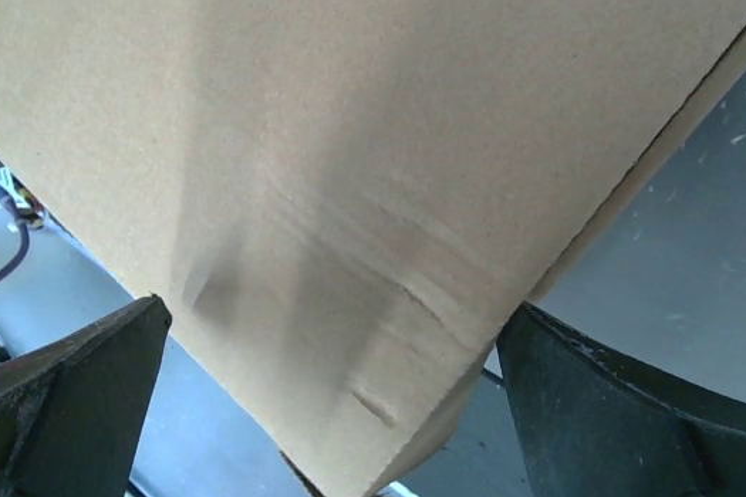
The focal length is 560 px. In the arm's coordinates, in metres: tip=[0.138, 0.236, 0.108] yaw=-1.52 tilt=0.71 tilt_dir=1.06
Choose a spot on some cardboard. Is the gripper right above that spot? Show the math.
Cardboard: at (330, 118)
Where the gripper would land: (329, 306)
Error right in the picture ~ -0.003 m
Error up in the picture ~ 0.050 m
Picture right, in the arm's axes = (cos(yaw), sin(yaw)) = (cos(-1.52), sin(-1.52)) = (0.051, -0.999)
Picture up, in the arm's axes = (-sin(yaw), cos(yaw)) = (0.999, 0.051)
Move = error right * picture right + error up * picture up = -0.003 * (0.051, -0.999) + 0.050 * (0.999, 0.051) = (0.050, 0.006) m
Goal = tip + move = (0.138, 0.236) + (0.050, 0.006) = (0.188, 0.242) m
Distance to move = sqrt(0.050**2 + 0.006**2) = 0.050 m
Lined up (within 0.02 m)? 0.050 >= 0.02, so no
